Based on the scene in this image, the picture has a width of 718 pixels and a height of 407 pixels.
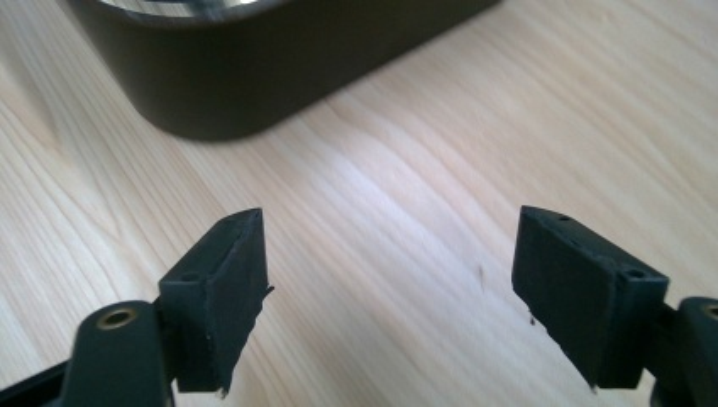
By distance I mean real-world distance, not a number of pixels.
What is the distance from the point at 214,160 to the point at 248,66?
4.8 cm

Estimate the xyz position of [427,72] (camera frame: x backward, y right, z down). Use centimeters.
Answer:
(-19.9, 3.8, -7.1)

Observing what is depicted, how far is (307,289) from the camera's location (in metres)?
0.14

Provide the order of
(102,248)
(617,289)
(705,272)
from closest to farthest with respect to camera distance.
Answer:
(617,289) → (102,248) → (705,272)

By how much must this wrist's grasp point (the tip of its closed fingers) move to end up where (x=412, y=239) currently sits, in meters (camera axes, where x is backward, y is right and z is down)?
(-0.045, 0.014, 0.009)

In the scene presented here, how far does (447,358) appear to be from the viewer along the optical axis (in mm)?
140

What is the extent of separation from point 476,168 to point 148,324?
0.504 feet

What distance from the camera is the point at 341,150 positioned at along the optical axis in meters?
0.17

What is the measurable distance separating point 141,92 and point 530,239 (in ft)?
0.48

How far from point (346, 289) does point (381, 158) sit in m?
0.06

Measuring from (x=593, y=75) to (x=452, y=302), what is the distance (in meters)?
0.17

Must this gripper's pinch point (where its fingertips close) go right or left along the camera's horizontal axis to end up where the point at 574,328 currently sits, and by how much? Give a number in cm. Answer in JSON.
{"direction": "right", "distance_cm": 3.5}

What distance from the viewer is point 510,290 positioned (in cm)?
15.4

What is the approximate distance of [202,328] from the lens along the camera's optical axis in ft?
0.21

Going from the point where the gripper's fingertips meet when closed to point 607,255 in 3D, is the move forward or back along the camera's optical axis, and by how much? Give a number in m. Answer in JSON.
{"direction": "back", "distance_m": 0.043}

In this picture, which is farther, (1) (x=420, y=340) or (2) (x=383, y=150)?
(2) (x=383, y=150)

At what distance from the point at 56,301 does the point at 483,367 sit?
158 mm

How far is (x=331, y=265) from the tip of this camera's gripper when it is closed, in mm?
45

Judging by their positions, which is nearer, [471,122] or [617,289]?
[617,289]

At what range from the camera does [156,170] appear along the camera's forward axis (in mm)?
155

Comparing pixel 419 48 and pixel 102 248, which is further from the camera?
pixel 419 48

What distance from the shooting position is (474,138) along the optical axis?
18.5 cm

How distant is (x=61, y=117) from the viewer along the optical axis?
15.9 centimetres

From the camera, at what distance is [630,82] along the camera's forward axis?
21.9 cm

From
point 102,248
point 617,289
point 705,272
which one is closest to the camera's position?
point 617,289

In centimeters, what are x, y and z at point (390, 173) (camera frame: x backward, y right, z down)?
(-16.9, 1.5, -1.3)

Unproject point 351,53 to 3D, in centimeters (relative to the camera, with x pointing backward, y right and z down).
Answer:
(-16.5, -0.3, -6.7)
